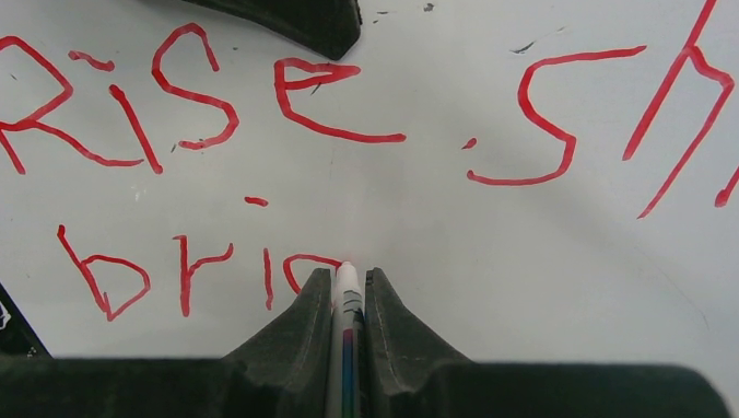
**What distance separates the surface at 164,59 from the camera?**
The camera is 14.8 cm from the surface at 164,59.

**How far does the camera sit from the surface at 406,287?**
20.9 cm from the camera.

**Say the depth of the surface at 210,213.**
The surface at 210,213 sits about 18.6 cm away.

**How far is the surface at 507,318 to the surface at 28,309?**
It's about 23.0 cm.

**Estimate the distance from the camera to the surface at 28,309.**
I'd estimate 22.2 cm.

**What's the distance from my viewpoint to the surface at 679,292?**
Roughly 20.9 cm from the viewpoint.

**From the viewpoint of this shot, is the surface at 180,90 under 20 cm away? Answer yes or no.**
Yes.

**the surface at 507,318 further than 40 cm from cam
Answer yes or no.**
No.

